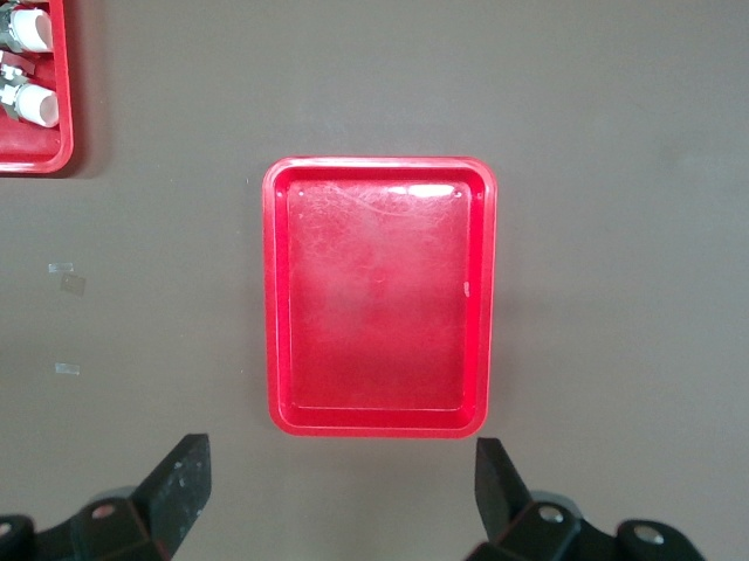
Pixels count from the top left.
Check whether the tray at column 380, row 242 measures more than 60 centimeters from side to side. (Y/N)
N.
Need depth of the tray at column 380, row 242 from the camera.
Around 54.9 centimeters.
